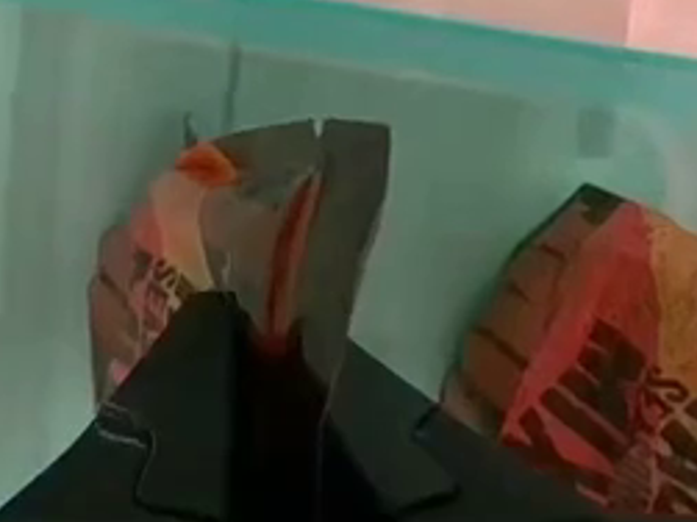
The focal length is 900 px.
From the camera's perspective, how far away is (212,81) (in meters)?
0.187

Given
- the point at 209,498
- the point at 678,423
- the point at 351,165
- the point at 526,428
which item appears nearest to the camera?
the point at 209,498

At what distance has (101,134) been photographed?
183 millimetres

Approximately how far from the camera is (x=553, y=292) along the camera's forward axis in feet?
0.632

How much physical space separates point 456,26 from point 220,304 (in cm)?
11.9

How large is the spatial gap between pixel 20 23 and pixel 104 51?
18mm

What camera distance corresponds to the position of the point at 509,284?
20.6 centimetres

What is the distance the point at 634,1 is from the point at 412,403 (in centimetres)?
15.7

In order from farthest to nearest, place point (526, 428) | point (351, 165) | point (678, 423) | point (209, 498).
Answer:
point (526, 428) → point (678, 423) → point (351, 165) → point (209, 498)

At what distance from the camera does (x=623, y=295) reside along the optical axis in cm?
17.7

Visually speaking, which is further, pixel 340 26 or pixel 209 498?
pixel 340 26

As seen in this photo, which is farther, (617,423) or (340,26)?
(340,26)

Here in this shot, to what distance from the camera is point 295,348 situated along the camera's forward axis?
0.089 meters

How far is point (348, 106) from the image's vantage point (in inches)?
7.72

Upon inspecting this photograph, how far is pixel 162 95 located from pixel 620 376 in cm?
10.1

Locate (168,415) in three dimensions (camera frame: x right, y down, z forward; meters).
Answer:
(-0.015, 0.013, 0.073)

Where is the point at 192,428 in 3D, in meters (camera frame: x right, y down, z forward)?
(-0.012, 0.013, 0.072)

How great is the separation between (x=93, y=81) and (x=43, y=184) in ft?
0.079

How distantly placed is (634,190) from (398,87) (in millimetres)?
61

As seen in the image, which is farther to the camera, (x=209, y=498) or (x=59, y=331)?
(x=59, y=331)

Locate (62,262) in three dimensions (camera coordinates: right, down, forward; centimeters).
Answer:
(-6.1, 0.1, 18.7)

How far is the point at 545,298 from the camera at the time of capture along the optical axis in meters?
0.194

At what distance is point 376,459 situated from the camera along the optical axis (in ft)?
0.232
